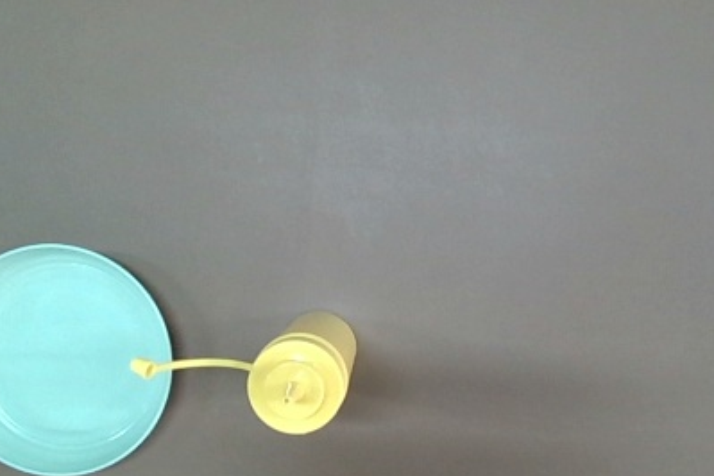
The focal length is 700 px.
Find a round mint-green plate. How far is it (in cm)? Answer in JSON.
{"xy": [45, 330], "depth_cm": 59.3}
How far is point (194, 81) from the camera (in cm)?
58.7
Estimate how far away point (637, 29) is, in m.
0.585
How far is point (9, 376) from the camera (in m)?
0.596
